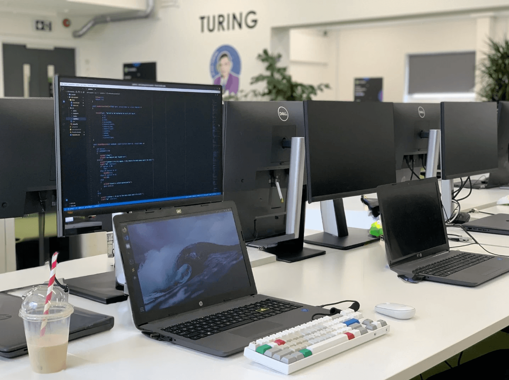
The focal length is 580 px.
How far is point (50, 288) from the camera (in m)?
0.972
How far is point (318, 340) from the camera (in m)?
1.065
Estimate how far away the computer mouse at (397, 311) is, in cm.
126.9
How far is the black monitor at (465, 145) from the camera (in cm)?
242.0
